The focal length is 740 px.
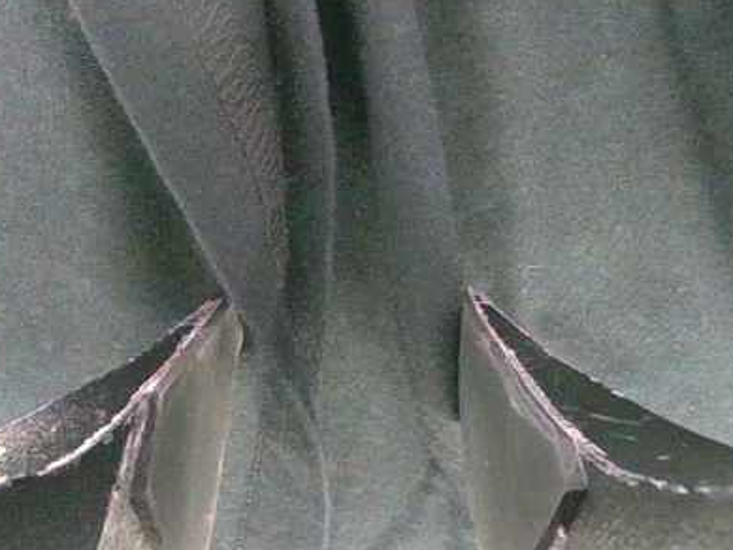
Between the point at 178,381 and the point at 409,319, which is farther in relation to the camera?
the point at 409,319

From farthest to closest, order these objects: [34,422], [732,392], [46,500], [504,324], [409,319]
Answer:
[732,392] → [409,319] → [504,324] → [34,422] → [46,500]

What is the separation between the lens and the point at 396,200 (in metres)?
0.139

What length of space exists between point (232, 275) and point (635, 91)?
0.084 m

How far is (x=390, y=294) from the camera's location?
15.5 centimetres

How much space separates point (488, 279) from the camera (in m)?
0.154

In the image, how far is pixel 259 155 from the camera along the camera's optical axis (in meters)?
0.130

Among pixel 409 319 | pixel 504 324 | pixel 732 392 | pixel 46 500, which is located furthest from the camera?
pixel 732 392

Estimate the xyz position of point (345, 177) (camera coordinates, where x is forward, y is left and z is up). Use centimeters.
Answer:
(14.0, 0.4, 1.9)

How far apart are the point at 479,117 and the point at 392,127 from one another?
0.017m

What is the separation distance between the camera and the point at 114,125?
13.4 centimetres

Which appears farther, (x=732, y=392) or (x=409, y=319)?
(x=732, y=392)

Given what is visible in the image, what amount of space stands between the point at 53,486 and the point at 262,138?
0.263 feet

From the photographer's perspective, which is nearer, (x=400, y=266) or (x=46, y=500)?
(x=46, y=500)

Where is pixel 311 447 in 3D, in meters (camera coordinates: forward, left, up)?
(0.169, 0.012, -0.039)

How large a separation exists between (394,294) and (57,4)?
0.083 m

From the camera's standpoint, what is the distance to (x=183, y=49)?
0.119 m

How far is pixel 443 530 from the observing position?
0.631 feet

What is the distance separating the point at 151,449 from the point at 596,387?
0.186 feet

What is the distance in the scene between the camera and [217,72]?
0.399 ft

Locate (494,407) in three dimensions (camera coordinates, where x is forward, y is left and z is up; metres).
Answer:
(0.109, -0.018, -0.019)

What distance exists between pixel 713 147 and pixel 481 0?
0.180 feet

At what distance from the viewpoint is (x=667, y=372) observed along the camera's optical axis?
6.66 inches
